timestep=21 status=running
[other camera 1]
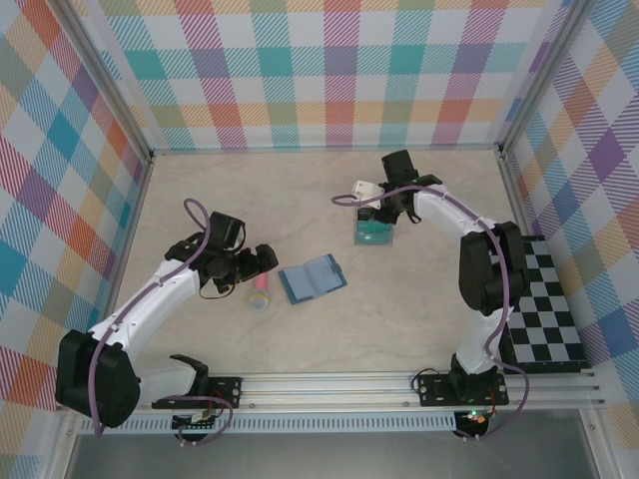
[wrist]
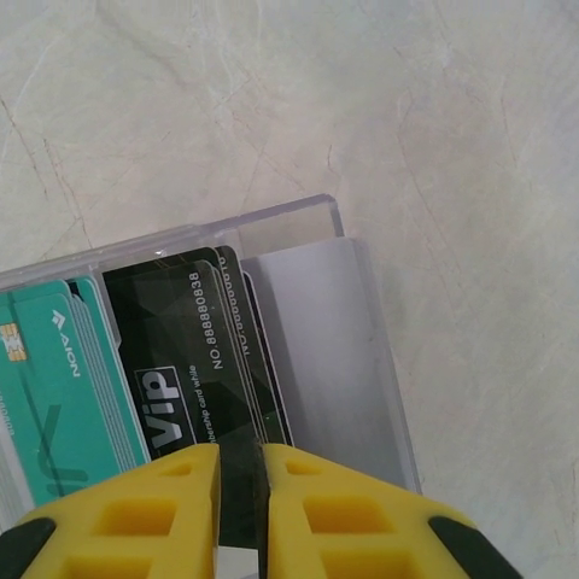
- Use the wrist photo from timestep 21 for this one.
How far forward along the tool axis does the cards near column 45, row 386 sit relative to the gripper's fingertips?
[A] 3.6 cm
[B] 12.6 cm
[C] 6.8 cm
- [A] 3.6 cm
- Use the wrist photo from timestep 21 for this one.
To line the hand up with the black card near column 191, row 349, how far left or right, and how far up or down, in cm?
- left 1.3 cm, then up 0.3 cm
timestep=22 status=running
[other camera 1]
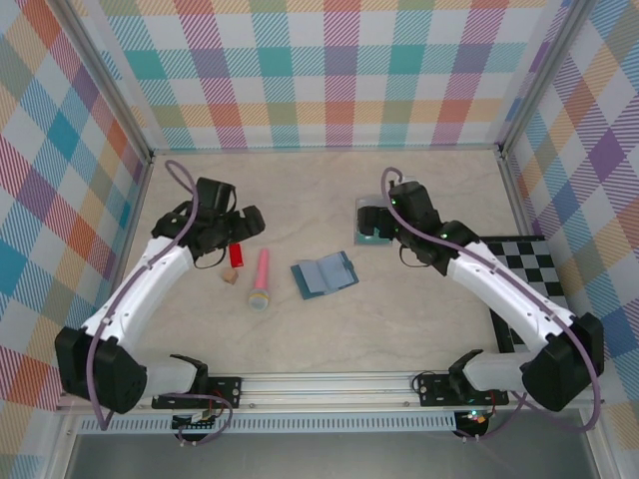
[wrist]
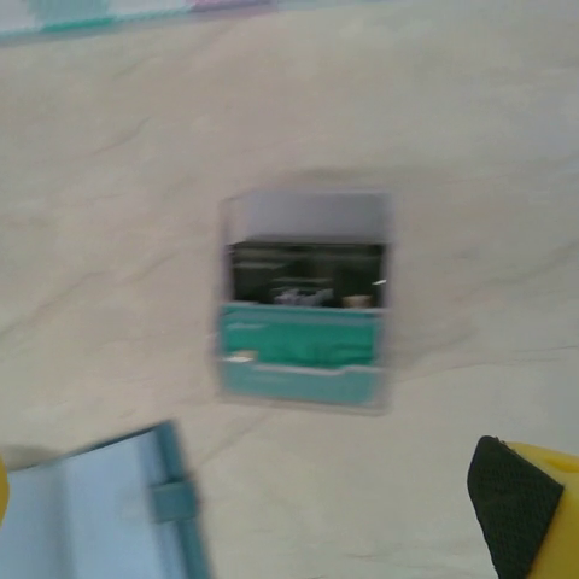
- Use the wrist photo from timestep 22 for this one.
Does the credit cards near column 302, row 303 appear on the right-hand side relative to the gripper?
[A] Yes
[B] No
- [A] Yes
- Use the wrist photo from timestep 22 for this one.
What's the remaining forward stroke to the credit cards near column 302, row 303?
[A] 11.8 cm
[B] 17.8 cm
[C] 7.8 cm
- [B] 17.8 cm
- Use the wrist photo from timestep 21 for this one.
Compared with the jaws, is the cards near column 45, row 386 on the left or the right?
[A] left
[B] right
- [A] left
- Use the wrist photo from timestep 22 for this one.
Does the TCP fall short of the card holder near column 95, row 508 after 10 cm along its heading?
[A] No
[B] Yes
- [B] Yes
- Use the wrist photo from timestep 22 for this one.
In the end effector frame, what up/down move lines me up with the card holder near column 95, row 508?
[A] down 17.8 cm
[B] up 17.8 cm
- [A] down 17.8 cm
